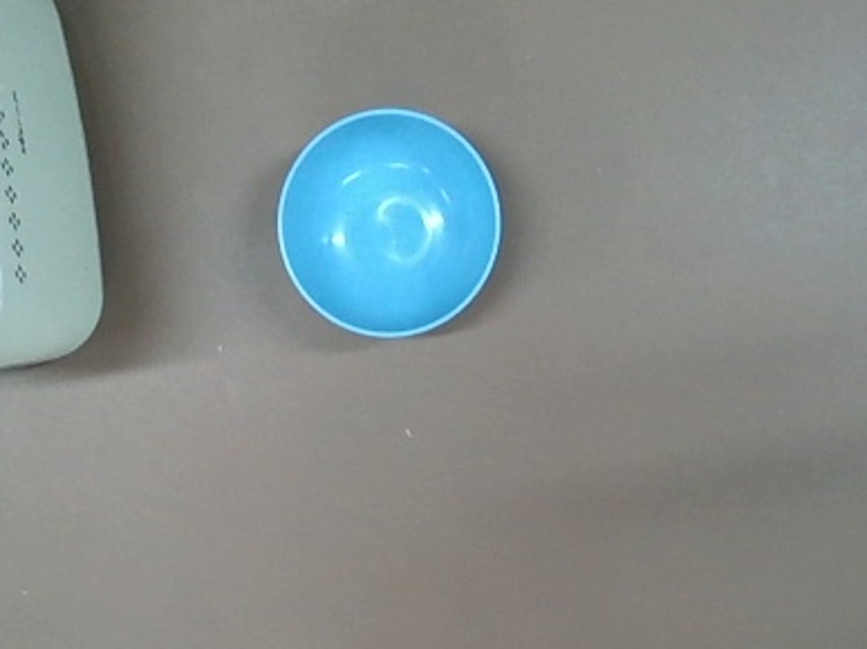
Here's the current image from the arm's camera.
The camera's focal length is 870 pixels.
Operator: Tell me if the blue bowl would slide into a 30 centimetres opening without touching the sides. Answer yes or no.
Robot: yes
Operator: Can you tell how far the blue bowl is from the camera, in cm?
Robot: 55.9 centimetres
